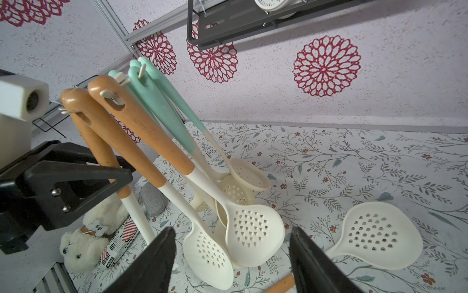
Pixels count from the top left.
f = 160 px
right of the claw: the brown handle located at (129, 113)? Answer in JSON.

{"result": false}

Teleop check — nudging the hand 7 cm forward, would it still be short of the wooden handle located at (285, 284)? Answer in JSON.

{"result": true}

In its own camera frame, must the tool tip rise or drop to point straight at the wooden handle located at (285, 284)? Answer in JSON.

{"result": "down"}

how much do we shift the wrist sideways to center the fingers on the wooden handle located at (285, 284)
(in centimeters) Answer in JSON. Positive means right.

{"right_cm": 10.3}

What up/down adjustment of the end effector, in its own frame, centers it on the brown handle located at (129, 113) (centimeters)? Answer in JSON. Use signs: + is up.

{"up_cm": 4.4}

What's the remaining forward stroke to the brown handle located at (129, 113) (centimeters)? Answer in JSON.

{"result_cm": 8.2}

